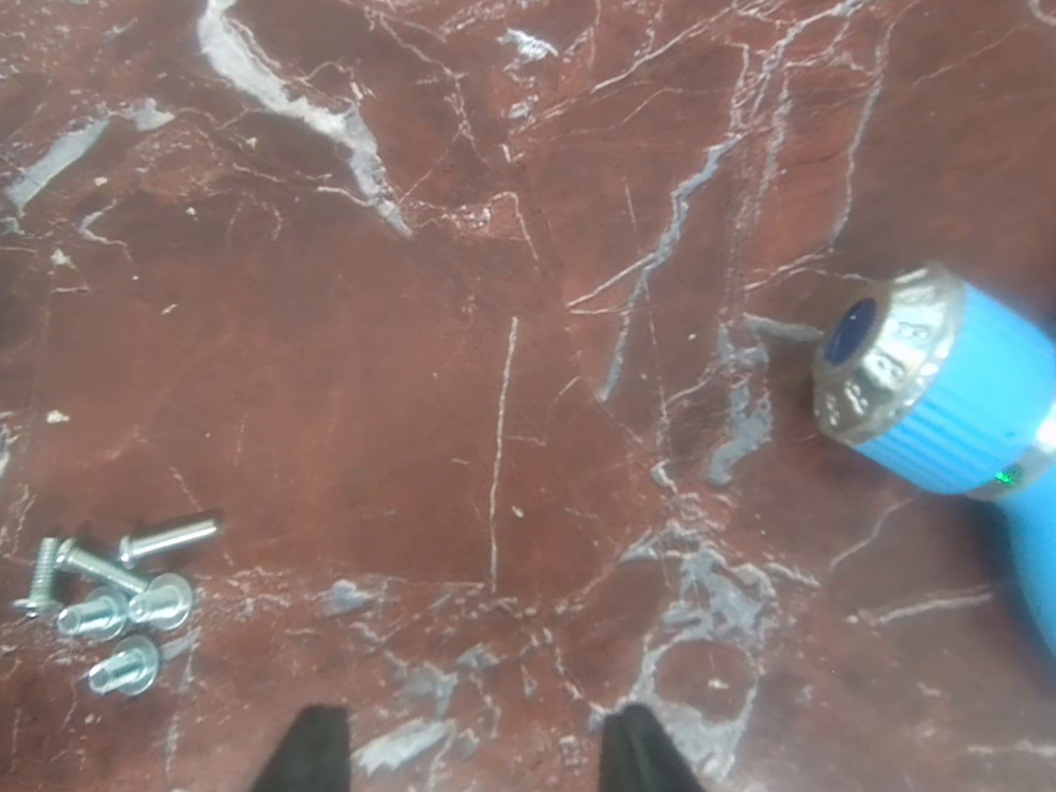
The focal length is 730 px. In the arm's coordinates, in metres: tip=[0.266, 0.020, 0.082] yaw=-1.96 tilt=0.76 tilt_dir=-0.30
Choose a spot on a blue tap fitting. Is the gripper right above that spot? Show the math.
Blue tap fitting: pixel (948, 394)
Going straight down, the gripper lands at: (501, 666)
Gap right in the image ≈ 0.085 m
Gap up in the image ≈ 0.049 m
Image right, in the arm's axes = (cos(yaw), sin(yaw)) = (cos(-1.96), sin(-1.96)) = (-0.379, -0.925)
Image up, in the arm's axes = (-sin(yaw), cos(yaw)) = (0.925, -0.379)
Move = gap right · image right + gap up · image up = 0.085 · (-0.379, -0.925) + 0.049 · (0.925, -0.379) = (0.013, -0.097) m
Target = tip + move = (0.266, 0.020) + (0.013, -0.097) = (0.279, -0.077) m
Length of the move = √(0.013² + (-0.097)²) = 0.098 m
Lined up (within 0.02 m)? 0.098 ≥ 0.02, so no
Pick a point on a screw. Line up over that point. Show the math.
Screw: pixel (126, 671)
Going straight down, the gripper lands at: (501, 666)
Gap right in the image ≈ -0.085 m
Gap up in the image ≈ -0.003 m
Image right, in the arm's axes = (cos(yaw), sin(yaw)) = (cos(-1.96), sin(-1.96)) = (-0.379, -0.925)
Image up, in the arm's axes = (-sin(yaw), cos(yaw)) = (0.925, -0.379)
Move = gap right · image right + gap up · image up = -0.085 · (-0.379, -0.925) + (-0.003) · (0.925, -0.379) = (0.029, 0.080) m
Target = tip + move = (0.266, 0.020) + (0.029, 0.080) = (0.295, 0.100) m
Length of the move = √(0.029² + 0.080²) = 0.085 m
Lined up before the move (within 0.02 m)? 0.085 ≥ 0.02, so no
